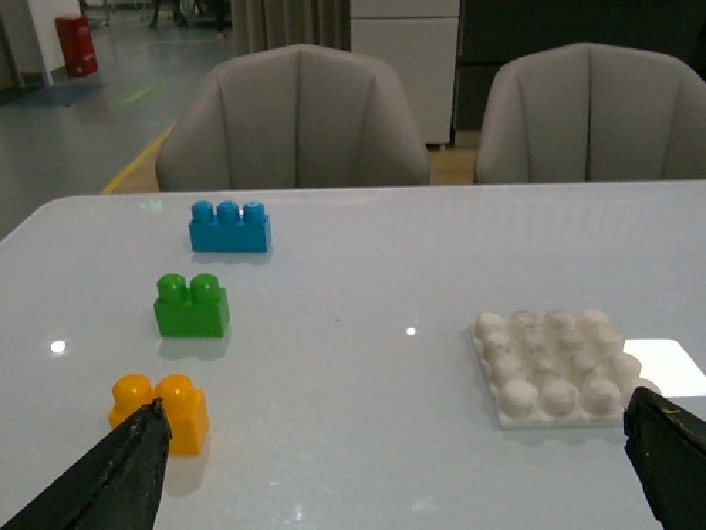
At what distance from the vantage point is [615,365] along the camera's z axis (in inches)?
18.76

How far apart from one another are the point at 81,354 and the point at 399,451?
320 mm

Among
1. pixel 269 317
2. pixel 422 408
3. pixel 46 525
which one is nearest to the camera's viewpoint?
pixel 46 525

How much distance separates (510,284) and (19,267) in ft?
1.959

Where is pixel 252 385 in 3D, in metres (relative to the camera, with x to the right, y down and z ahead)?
(-0.089, 0.107, 0.495)

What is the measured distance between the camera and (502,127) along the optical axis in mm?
1023

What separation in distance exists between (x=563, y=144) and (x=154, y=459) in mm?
1085

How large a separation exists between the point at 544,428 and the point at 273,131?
76.1 cm

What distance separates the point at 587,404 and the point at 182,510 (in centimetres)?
31.9

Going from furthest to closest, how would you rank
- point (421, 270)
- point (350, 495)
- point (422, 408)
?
point (421, 270) > point (422, 408) > point (350, 495)

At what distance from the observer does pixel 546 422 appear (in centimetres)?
45.2

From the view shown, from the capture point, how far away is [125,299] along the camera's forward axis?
620 millimetres

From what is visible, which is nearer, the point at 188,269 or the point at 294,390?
the point at 294,390

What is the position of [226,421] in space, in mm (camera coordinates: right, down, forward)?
(-103, 128, 457)

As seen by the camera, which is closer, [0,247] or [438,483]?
[438,483]

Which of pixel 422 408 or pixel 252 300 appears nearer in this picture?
pixel 422 408

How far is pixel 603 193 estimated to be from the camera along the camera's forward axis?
0.882 meters

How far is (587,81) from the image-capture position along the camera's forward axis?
1044 mm

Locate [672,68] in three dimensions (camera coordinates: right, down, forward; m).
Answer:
(0.572, -0.351, 1.038)

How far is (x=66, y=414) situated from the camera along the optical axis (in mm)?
464

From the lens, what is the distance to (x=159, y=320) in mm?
543

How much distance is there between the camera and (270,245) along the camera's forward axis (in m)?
0.734

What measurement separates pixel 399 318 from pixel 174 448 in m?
0.261
